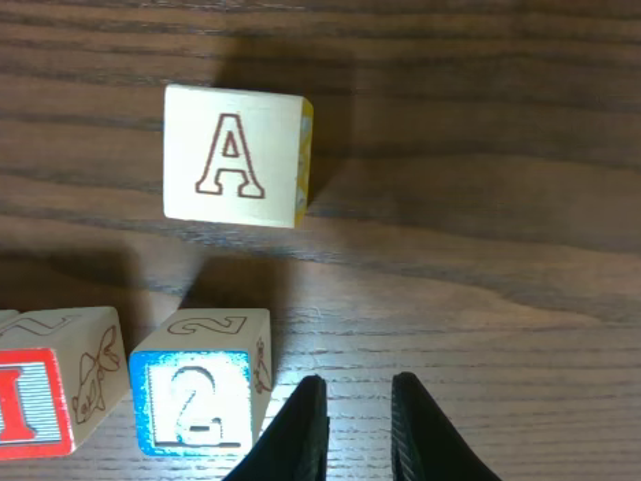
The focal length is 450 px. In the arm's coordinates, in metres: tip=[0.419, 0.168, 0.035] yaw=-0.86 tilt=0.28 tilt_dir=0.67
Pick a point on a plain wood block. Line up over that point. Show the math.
Plain wood block: pixel (237, 144)
Going straight down, the gripper lands at: (351, 335)
Gap right in the picture: about -0.025 m
Gap up in the picture: about 0.056 m
Picture right, in the arm's axes = (cos(yaw), sin(yaw)) = (cos(-0.86), sin(-0.86)) = (0.652, -0.758)
Picture up, in the arm's axes = (-sin(yaw), cos(yaw)) = (0.758, 0.652)
Move = gap right * picture right + gap up * picture up = -0.025 * (0.652, -0.758) + 0.056 * (0.758, 0.652) = (0.026, 0.055) m
Goal = tip + move = (0.419, 0.168) + (0.026, 0.055) = (0.445, 0.223) m
Distance to move = sqrt(0.026^2 + 0.055^2) = 0.061 m
Lined up before the move (within 0.02 m)? 0.061 >= 0.02, so no
